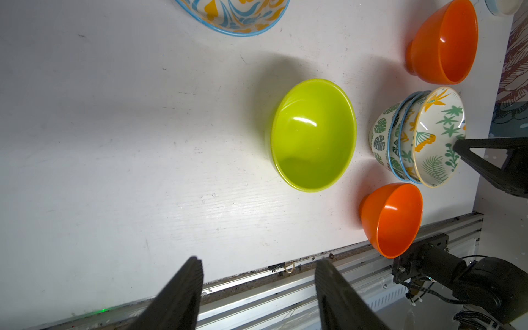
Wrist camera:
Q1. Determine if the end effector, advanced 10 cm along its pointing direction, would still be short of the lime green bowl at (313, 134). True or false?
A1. true

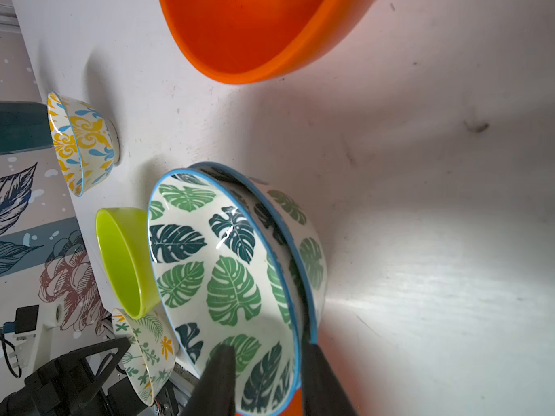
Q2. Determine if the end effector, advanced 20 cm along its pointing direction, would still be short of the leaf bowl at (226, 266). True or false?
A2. false

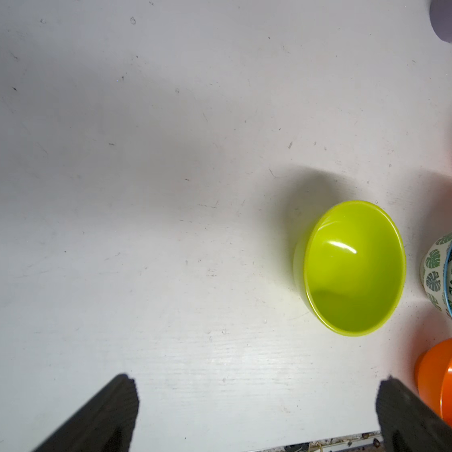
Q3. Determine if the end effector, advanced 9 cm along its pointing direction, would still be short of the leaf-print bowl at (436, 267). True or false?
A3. true

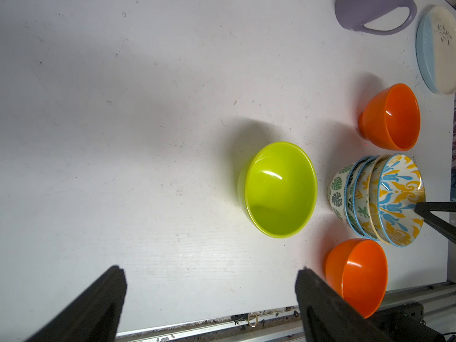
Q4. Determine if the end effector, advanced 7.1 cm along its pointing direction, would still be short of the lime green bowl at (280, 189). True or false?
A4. true

